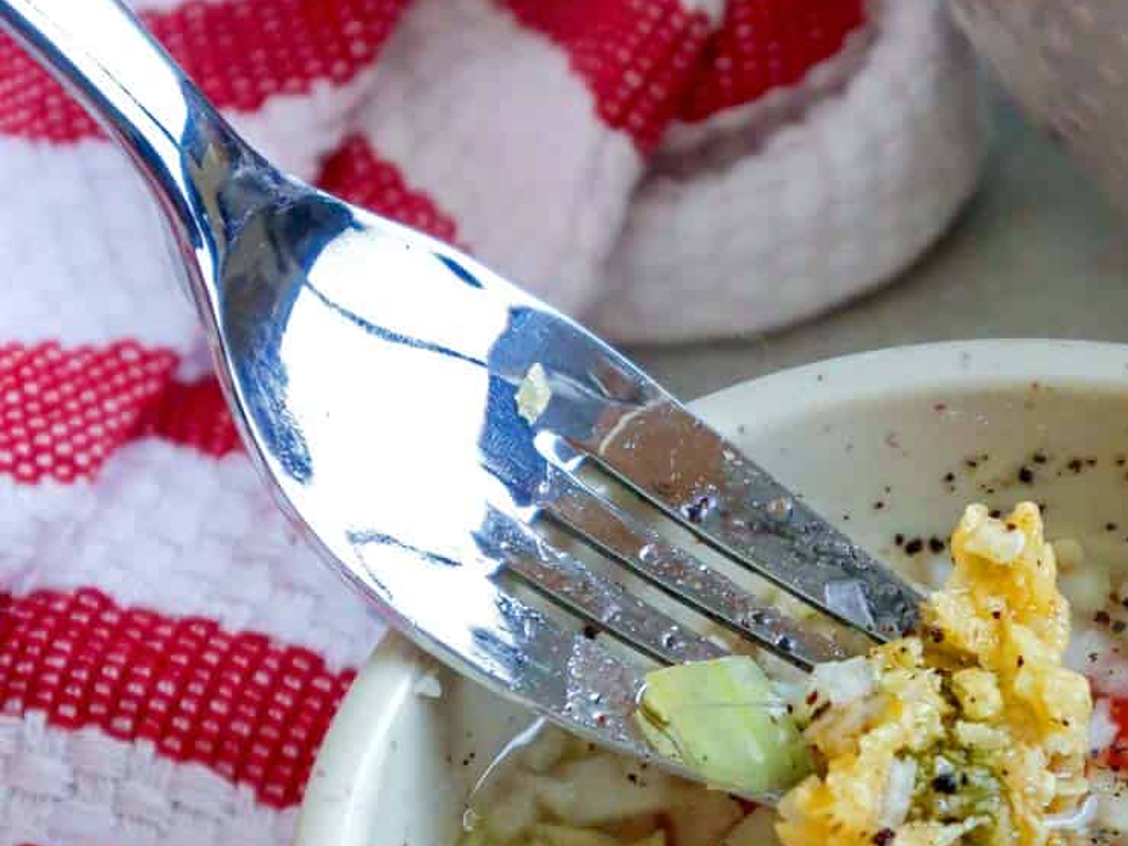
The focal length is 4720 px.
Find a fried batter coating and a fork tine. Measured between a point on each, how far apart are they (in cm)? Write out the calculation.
Fried batter coating: at (951, 753), depth ≈ 36.6 cm
Fork tine: at (727, 497), depth ≈ 38.4 cm
Offset across the image ≈ 2.7 cm
Depth offset = 38.4 − 36.6 = 1.8 cm
Distance = √(offset across the image² + depth offset²) = √(2.7² + 1.8²) = 3.2 cm
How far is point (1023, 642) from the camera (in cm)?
36.7
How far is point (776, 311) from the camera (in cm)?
45.4
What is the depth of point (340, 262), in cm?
39.4
